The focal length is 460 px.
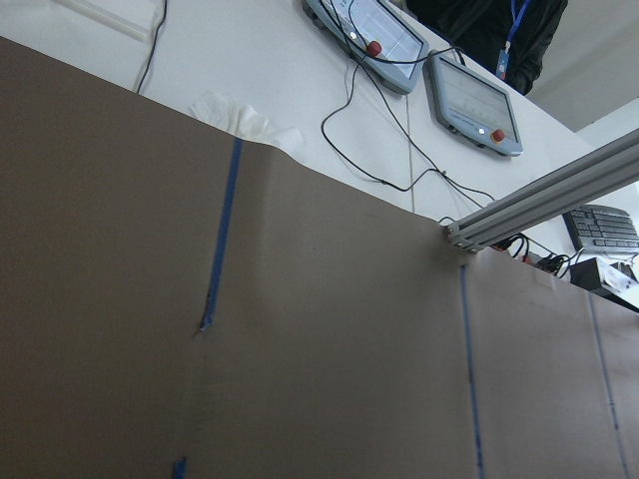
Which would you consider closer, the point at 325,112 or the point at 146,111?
the point at 146,111

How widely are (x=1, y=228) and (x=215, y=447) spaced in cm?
26.3

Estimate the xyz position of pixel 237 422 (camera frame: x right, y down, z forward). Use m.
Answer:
(-0.078, 0.170, 0.438)

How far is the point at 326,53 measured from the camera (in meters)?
0.922

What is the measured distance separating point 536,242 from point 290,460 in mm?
867

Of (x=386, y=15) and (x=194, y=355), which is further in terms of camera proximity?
(x=386, y=15)

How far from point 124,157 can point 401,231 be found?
38.8cm

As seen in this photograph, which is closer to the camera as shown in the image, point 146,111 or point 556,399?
point 146,111

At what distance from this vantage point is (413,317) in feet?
2.063

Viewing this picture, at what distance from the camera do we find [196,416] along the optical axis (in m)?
0.419

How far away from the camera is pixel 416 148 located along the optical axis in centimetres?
97.8

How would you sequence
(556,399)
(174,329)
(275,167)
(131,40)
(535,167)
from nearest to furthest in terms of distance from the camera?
1. (174,329)
2. (275,167)
3. (131,40)
4. (556,399)
5. (535,167)

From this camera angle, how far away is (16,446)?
1.108ft

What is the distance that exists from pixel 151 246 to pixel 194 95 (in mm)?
323

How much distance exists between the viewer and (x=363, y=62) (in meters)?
0.957

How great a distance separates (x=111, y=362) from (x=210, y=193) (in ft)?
0.675

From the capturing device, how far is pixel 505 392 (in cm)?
68.4

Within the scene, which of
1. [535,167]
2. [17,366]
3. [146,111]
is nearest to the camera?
[17,366]

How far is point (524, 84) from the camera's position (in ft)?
5.371

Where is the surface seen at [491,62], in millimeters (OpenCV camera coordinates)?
(557, -584, 1504)

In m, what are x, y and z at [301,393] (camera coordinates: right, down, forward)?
(-0.020, 0.160, 0.489)

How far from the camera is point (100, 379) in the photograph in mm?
385

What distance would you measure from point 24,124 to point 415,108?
0.801 m
